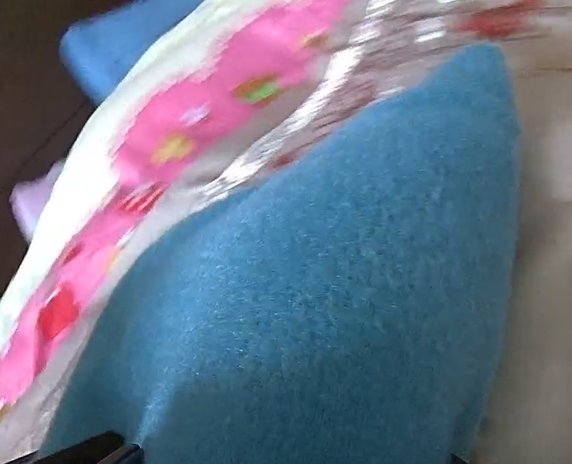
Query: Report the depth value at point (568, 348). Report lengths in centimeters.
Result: Point (568, 348) sits about 15.7 centimeters away.
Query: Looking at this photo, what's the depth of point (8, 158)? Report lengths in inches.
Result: Roughly 26.6 inches.
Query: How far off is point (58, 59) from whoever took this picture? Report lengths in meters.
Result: About 0.731 meters.
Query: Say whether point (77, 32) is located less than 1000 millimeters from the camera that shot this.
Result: Yes.
